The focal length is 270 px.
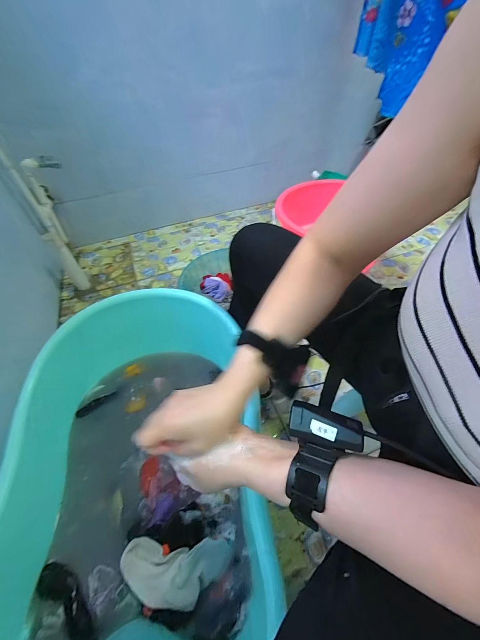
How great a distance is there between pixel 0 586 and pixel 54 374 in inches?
14.32

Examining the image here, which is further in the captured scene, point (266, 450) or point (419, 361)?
point (266, 450)

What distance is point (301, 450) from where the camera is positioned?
0.266m

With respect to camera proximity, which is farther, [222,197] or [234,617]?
[222,197]

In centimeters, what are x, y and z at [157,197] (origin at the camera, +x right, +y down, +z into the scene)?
(-38.0, -56.5, 122.2)

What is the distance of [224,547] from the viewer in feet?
1.534

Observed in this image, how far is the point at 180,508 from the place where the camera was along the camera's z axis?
0.514 m

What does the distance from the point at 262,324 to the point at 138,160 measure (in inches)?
43.04

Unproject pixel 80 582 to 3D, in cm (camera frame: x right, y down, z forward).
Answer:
(-27.6, 45.5, 46.0)

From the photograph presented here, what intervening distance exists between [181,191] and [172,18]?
56.1 cm

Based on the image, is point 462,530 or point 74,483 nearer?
point 462,530

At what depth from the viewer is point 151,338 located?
709mm

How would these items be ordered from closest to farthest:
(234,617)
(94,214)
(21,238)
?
(234,617), (21,238), (94,214)

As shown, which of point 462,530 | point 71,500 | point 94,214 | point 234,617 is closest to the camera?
point 462,530

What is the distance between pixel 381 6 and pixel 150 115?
80.9cm

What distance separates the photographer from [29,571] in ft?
1.539

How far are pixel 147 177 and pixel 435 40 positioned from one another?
1.047 m

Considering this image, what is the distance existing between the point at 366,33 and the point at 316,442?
1300 millimetres

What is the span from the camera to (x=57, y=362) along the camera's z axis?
62.2 cm

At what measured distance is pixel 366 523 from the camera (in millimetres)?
216

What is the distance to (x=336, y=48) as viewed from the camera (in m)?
1.158

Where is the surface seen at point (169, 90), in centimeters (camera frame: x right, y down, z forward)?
(-24.7, -80.7, 93.3)

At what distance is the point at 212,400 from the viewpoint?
291 mm
